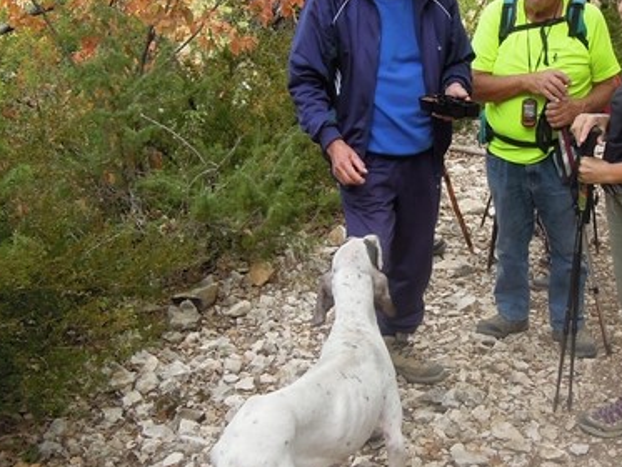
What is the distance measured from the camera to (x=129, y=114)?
231 inches

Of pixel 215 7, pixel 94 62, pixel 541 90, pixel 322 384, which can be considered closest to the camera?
pixel 322 384

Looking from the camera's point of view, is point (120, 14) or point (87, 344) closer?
point (87, 344)

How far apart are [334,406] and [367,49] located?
1721 millimetres

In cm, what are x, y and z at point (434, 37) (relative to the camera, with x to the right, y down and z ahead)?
(60, -96, 407)

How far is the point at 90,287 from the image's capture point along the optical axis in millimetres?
4829

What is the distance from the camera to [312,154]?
283 inches

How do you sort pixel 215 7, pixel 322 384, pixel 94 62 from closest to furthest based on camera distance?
pixel 322 384
pixel 94 62
pixel 215 7

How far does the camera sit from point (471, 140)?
31.0ft

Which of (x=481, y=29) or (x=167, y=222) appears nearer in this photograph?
(x=481, y=29)

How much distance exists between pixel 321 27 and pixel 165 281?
8.50ft

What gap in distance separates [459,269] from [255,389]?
7.42 feet

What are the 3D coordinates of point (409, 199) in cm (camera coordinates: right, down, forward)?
(51, -18, 430)

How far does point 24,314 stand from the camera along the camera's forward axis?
4.37 meters

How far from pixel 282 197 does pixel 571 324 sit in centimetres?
224

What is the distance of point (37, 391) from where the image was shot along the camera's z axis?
4.38 meters

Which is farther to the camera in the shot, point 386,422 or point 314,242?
point 314,242

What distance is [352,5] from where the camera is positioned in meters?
3.96

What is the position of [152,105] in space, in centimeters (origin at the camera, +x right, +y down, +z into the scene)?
(-111, -91, 617)

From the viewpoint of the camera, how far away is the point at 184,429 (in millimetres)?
4493

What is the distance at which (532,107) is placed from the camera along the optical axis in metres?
4.41

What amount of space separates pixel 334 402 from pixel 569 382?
1907 millimetres

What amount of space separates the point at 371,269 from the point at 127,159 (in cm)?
295
